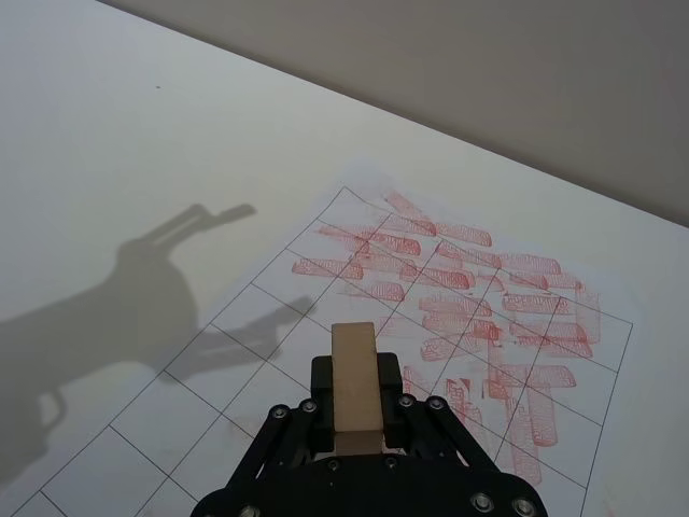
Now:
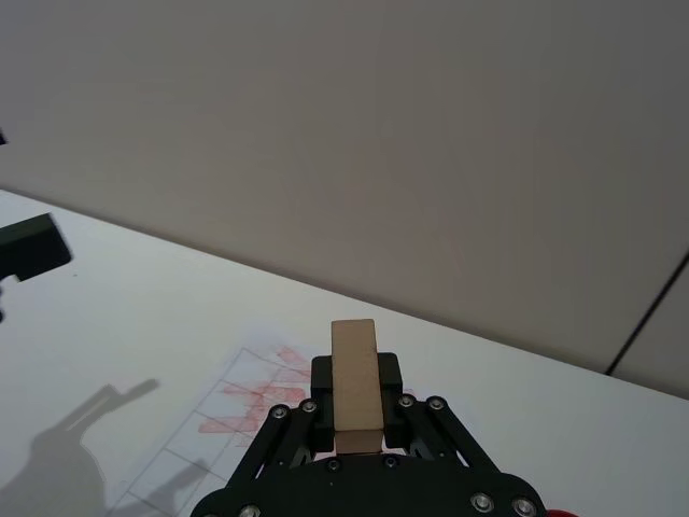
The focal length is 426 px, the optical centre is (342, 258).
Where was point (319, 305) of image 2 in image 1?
[435, 151]
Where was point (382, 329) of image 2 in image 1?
[516, 186]
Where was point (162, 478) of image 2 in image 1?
[250, 314]
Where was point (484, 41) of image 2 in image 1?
out of view
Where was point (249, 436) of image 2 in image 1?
[352, 283]
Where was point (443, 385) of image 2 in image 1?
[594, 259]
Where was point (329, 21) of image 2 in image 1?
out of view
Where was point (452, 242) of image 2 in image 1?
[649, 69]
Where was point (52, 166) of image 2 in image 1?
out of view
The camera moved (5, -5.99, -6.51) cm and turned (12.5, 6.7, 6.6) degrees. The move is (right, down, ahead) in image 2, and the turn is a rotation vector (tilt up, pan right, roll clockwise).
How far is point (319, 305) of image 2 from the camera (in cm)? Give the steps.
In image 1: (435, 151)
Lens distortion: small
With the camera's turn undone = (435, 151) rotated by (-12.5, -6.7, -6.6) degrees = (375, 240)
Parallax in y = 240 - 305 = -65 px
Pixels from centre = 240 - 258 = -18 px
Depth = (focal length · move down - pixels from centre · move ahead) / parallax = (426 · (-5.99) - (-18) · (-6.51)) / (-65) = (-2551.74 - 117.18) / (-65) = -2668.92 / (-65) = 41.1 cm
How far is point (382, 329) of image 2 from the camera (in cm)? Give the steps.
In image 1: (516, 186)
Lens distortion: small
With the camera's turn undone = (516, 186) rotated by (-12.5, -6.7, -6.6) degrees = (454, 265)
Parallax in x = 454 - 382 = 72 px
Pixels from centre = 454 - 342 = 112 px
Depth = (focal length · move right - pixels from centre · move ahead) / parallax = (426 · 5 - 112 · (-6.51)) / 72 = (2130 - (-729.12)) / 72 = 2859.12 / 72 = 39.7 cm
